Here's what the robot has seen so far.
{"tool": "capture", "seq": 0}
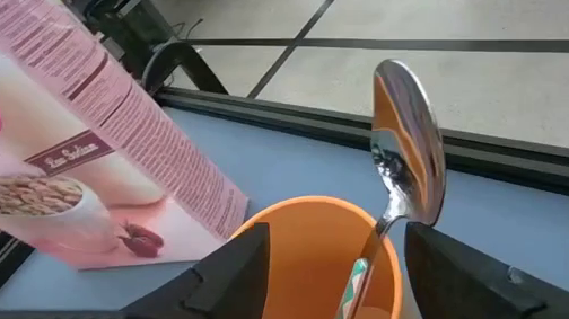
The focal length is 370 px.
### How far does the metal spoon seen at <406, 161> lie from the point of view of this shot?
99 millimeters

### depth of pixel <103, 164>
205 millimeters

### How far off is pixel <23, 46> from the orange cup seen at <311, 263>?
153 millimeters

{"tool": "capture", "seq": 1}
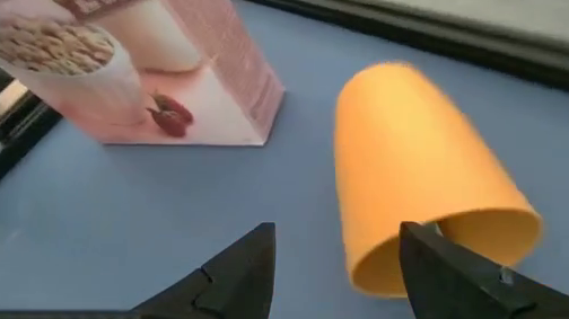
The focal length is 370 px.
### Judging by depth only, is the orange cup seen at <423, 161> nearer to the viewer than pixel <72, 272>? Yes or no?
Yes

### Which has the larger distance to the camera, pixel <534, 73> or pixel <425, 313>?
Pixel <534, 73>

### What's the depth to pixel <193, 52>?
200 millimeters

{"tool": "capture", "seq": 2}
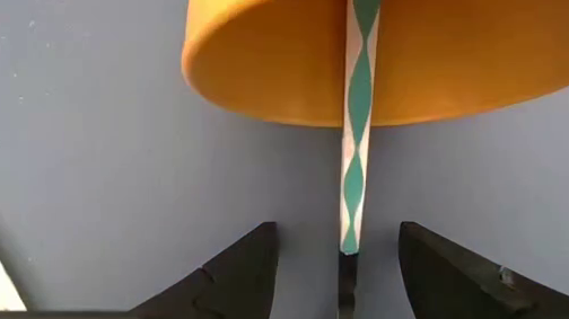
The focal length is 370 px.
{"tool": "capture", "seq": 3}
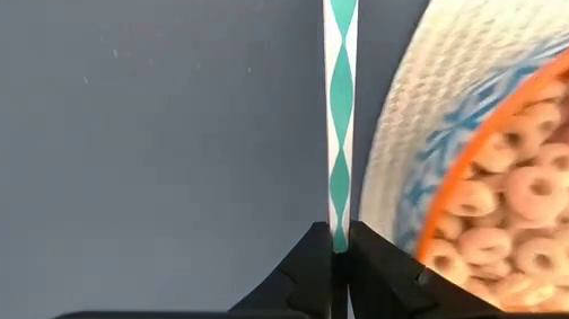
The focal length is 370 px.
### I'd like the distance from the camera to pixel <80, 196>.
143 millimeters

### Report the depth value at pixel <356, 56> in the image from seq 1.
271 millimeters

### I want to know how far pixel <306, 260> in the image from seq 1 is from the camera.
204 millimeters

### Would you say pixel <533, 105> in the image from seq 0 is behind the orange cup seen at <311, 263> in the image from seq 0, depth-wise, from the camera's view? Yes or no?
Yes

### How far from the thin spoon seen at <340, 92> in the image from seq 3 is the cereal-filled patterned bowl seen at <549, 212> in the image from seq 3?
70 millimeters

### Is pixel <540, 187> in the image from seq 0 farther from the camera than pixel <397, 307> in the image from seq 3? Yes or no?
Yes

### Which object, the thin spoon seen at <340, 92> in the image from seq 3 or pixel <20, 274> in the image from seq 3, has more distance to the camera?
Pixel <20, 274> in the image from seq 3

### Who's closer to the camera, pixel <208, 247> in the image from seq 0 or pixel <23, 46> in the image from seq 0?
Pixel <23, 46> in the image from seq 0

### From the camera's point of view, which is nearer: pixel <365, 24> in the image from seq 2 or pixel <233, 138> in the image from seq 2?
Pixel <365, 24> in the image from seq 2

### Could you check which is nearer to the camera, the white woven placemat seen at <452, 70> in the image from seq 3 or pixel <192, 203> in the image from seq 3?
The white woven placemat seen at <452, 70> in the image from seq 3

